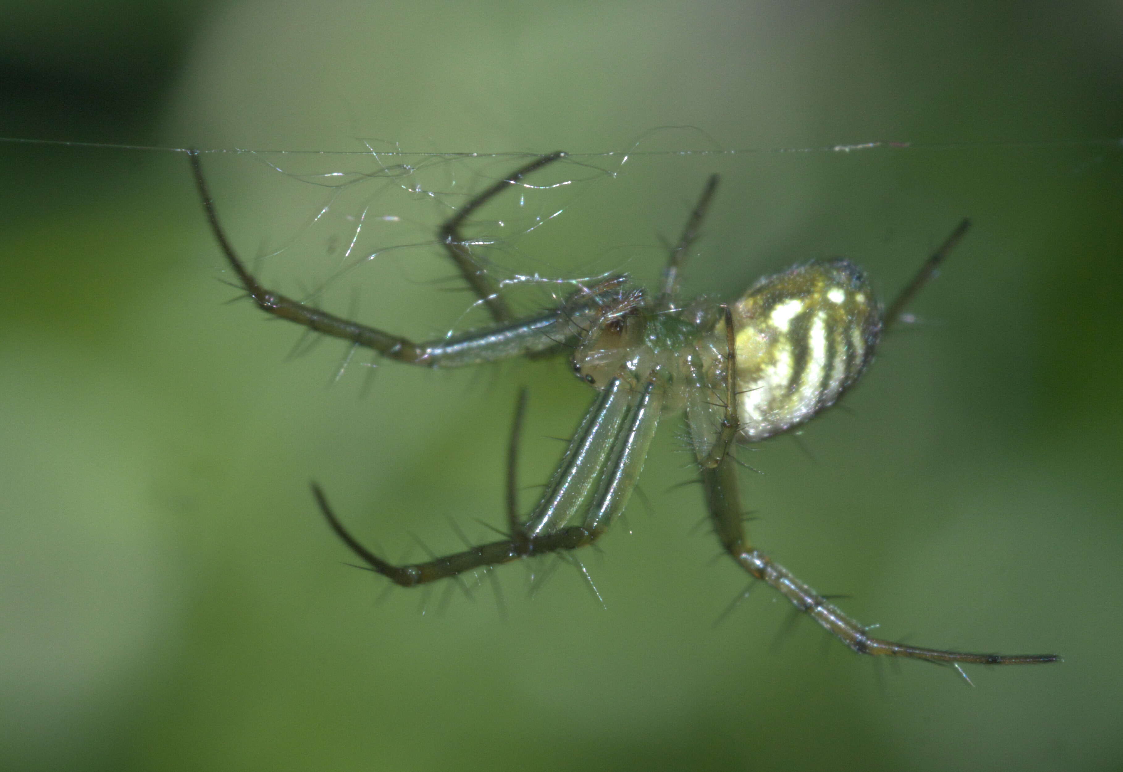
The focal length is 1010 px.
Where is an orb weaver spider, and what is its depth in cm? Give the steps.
Location: (640, 387)
Edges: (243, 286), (1051, 656)
Apparent span = √((1051 − 243)² + (656 − 286)²) = 889 px
Physical span ≈ 1.6 cm
Depth = focal length × physical span ÷ apparent span = 1010 × 1.6 ÷ 889 = 1.8 cm
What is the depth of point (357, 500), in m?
0.023
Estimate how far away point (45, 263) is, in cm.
2.3
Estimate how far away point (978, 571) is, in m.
0.024
